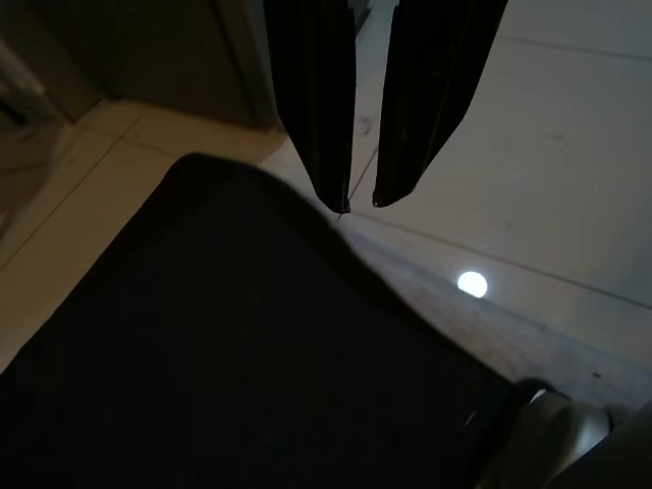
Q: I'm checking: the point at (x=271, y=286) further than 1000 millimetres from the camera? Write 1 for yes and 0 for no.
A: 0
Q: Using depth, how far is the point at (x=64, y=178) from the point at (x=315, y=362)?
A: approx. 745 millimetres
Q: What is the Euclidean distance between the point at (x=271, y=286) and the point at (x=284, y=429)?
A: approx. 138 millimetres
